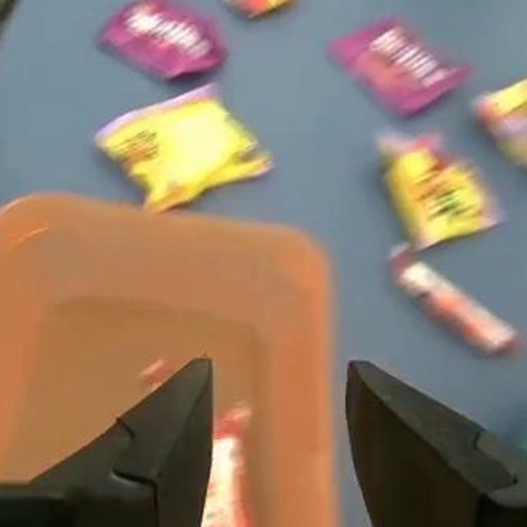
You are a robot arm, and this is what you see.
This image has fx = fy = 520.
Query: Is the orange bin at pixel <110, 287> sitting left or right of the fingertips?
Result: Left
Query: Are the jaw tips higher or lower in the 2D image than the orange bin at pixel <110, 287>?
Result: Lower
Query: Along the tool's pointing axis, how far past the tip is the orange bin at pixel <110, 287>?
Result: Approximately 5.1 in
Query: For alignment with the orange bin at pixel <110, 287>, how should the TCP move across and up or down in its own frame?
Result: Left: 2.8 in, down: 1.1 in
